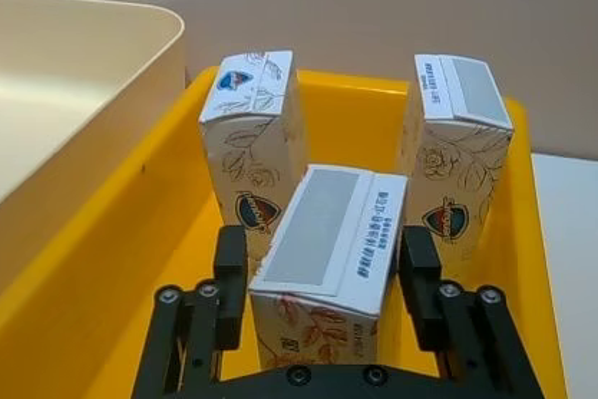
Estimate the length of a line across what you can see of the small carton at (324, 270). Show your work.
Actual size ~ 3.4 cm
Edge pixels: (264, 260), (387, 281)
Size in the image = sqrt((387 - 264)**2 + (281 - 260)**2) = 125 px
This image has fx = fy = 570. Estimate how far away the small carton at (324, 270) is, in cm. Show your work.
Depth = focal length * actual size / size in the image = 570 * 3.4 / 125 = 15.5 cm
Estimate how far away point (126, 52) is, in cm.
41.9
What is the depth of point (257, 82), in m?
0.24
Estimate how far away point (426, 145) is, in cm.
22.6
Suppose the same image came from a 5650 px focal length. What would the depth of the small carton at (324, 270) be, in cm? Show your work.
Depth = focal length * actual size / size in the image = 5650 * 3.4 / 125 = 153.7 cm
